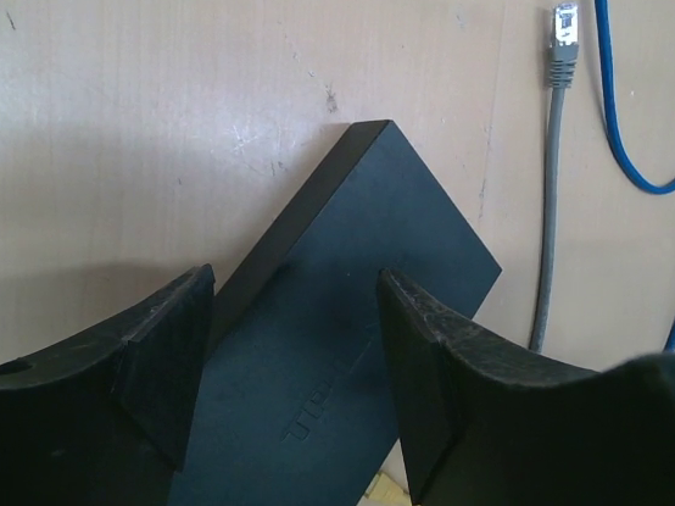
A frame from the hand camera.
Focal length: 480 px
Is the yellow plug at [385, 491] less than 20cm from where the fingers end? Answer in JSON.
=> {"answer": true}
